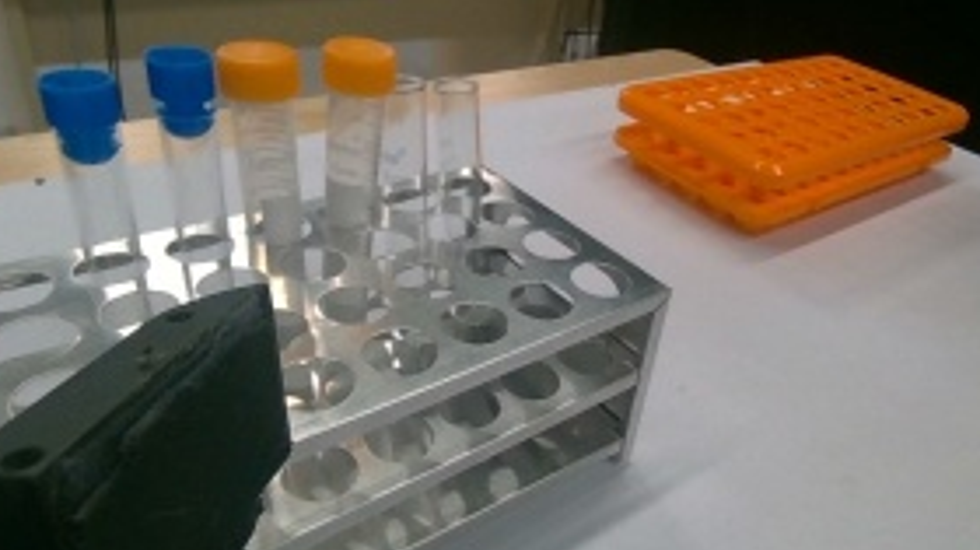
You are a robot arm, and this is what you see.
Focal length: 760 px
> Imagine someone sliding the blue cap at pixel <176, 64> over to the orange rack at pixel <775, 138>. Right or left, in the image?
Right.
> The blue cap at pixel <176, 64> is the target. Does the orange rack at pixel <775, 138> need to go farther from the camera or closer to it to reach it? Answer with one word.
Closer.
